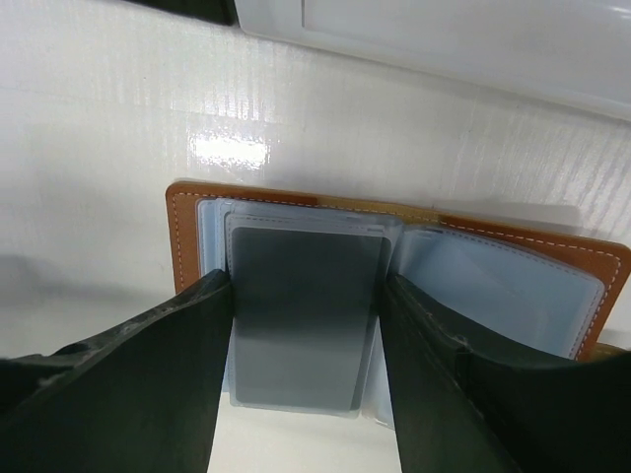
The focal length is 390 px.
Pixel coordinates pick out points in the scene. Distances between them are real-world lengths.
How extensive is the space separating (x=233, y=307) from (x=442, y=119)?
0.315 feet

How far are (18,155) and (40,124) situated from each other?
18mm

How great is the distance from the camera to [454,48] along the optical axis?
3.35 inches

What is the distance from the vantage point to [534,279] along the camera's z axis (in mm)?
129

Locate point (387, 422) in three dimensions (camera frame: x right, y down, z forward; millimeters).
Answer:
(32, 82, 167)

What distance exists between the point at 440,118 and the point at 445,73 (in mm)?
33

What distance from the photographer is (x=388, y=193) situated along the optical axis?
0.138 meters

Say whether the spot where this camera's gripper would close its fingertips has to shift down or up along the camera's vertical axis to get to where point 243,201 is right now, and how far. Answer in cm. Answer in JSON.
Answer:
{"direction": "up", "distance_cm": 3.0}

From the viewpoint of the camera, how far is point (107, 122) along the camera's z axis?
5.50 inches

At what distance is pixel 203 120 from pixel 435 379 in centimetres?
10.9

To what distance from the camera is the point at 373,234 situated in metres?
0.130

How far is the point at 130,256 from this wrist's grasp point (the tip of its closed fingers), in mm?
77

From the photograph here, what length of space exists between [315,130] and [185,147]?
48 mm

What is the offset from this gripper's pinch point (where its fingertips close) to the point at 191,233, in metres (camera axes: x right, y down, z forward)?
(-0.045, -0.019, 0.003)

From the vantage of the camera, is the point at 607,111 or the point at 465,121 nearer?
the point at 607,111

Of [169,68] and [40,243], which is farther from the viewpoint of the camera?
[40,243]

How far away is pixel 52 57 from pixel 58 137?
0.028m

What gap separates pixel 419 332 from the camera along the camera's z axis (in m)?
0.089

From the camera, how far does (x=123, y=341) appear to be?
0.077 metres

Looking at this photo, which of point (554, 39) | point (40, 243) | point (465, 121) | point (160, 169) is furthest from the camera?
point (40, 243)

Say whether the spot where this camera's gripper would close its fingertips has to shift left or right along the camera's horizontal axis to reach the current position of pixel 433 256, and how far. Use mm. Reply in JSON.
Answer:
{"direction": "right", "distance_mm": 44}

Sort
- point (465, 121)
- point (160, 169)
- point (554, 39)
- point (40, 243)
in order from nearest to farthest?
point (554, 39)
point (465, 121)
point (160, 169)
point (40, 243)

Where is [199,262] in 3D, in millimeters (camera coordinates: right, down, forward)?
(-46, 12, 156)

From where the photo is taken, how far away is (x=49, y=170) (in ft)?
0.496

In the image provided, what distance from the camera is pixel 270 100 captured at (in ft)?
0.423

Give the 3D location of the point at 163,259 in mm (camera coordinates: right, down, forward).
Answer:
(-63, 11, 163)

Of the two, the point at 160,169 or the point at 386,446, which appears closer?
the point at 160,169
